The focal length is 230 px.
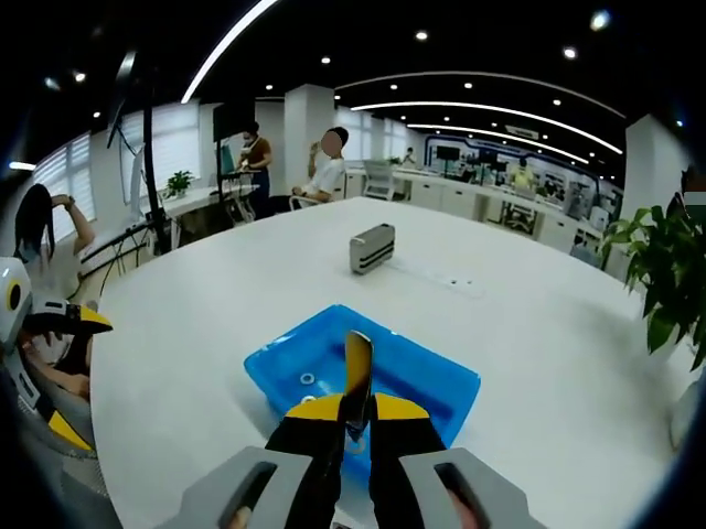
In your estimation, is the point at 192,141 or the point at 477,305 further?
the point at 192,141

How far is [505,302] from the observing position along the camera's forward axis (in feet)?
1.136

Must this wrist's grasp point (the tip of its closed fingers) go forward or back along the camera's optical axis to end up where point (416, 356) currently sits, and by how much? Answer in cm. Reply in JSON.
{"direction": "forward", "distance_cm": 7.2}

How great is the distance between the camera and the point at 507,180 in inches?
142.65

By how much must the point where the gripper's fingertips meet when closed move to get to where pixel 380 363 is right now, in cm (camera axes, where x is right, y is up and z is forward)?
(2.1, -2.4, 10.5)

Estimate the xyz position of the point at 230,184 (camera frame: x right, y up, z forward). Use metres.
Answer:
(-1.129, 0.865, 1.748)

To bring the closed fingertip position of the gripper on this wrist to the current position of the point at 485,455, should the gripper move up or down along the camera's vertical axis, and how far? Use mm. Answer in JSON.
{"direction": "down", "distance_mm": 94}

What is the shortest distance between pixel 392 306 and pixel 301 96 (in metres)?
3.795

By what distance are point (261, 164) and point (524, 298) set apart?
2.369 meters

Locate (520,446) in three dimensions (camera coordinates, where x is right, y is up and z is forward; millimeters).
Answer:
(156, -158, 136)

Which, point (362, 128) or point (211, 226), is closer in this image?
point (211, 226)

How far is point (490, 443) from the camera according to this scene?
14.8cm

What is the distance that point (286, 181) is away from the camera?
3.600 meters

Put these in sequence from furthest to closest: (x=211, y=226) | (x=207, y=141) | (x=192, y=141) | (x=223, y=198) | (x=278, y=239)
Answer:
1. (x=207, y=141)
2. (x=192, y=141)
3. (x=211, y=226)
4. (x=223, y=198)
5. (x=278, y=239)

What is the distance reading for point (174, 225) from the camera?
4.869ft

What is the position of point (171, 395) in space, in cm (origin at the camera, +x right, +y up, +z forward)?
(-20.6, -12.8, 17.5)

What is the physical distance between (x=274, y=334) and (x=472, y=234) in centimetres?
65.6

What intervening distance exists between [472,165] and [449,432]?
5.233 meters

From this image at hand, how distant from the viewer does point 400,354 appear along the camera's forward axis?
0.686ft

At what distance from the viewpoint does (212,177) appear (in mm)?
2973

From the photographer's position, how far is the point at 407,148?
203.37 inches

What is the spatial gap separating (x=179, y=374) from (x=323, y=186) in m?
1.983

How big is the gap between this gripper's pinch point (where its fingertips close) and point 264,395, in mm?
133

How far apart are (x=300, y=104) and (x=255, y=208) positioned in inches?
82.36

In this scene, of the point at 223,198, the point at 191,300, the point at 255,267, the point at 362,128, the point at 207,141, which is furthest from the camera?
the point at 362,128

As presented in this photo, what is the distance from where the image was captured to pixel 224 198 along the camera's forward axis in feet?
5.506

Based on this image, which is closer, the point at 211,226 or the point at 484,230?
the point at 484,230
